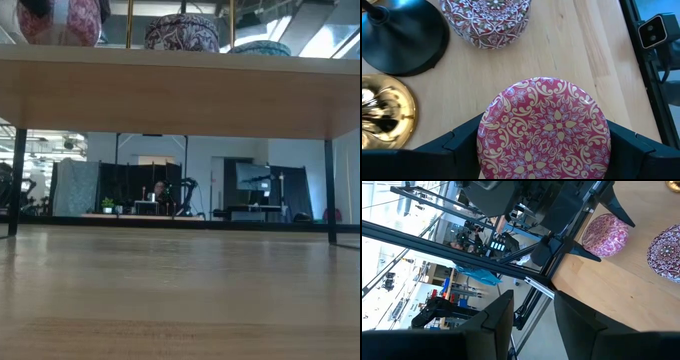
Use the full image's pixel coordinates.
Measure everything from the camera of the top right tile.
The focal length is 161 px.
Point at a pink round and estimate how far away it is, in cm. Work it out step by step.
Pixel: (543, 126)
Edges: (479, 127), (608, 127)
Span in the image = 608 − 479 = 129 px
Physical span ≈ 6.0 cm
Depth = focal length × physical span / span in the image = 161 × 6.0 / 129 = 7.5 cm
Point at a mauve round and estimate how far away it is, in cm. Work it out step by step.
Pixel: (486, 22)
Edges: (450, 24), (526, 24)
Span in the image = 526 − 450 = 76 px
Physical span ≈ 5.1 cm
Depth = focal length × physical span / span in the image = 161 × 5.1 / 76 = 10.8 cm
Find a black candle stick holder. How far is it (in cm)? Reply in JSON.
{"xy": [404, 40], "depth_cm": 12.1}
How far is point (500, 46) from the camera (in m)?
0.123
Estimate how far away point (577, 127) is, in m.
0.075
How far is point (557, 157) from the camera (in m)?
0.076
